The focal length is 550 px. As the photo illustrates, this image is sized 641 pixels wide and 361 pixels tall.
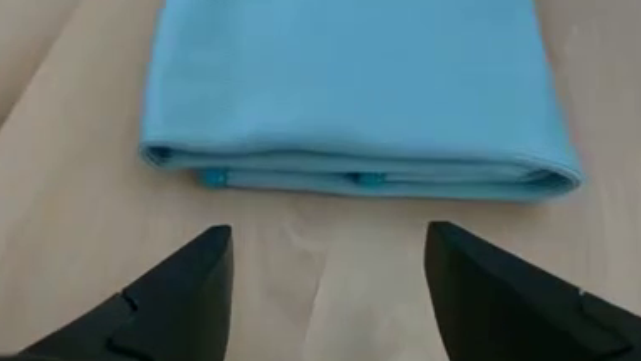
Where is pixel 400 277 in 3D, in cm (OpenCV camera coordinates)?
(2.0, 2.4, 14.1)

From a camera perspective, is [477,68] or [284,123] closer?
[284,123]

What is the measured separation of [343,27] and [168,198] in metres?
0.069

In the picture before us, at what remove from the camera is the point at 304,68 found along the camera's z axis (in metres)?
0.146

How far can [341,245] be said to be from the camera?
0.466 feet

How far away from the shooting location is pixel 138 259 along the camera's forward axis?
13.2cm

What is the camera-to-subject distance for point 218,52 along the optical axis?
0.479ft

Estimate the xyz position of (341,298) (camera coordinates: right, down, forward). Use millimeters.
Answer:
(5, 29, 136)

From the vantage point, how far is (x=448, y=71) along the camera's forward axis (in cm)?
15.3

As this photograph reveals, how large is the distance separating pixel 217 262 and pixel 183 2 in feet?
0.320

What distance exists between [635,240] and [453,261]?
8.9 centimetres

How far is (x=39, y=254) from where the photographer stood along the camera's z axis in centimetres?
12.8

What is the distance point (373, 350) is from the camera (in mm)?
132

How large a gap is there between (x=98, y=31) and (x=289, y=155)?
7.5cm

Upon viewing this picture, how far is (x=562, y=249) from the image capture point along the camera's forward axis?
0.498 ft

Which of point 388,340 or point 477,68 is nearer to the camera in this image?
point 388,340

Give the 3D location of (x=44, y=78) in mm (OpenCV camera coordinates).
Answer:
(-80, -29, 149)

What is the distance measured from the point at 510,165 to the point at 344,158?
0.137ft

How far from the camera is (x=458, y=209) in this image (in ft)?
0.502

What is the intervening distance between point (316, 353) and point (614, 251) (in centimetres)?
8.7
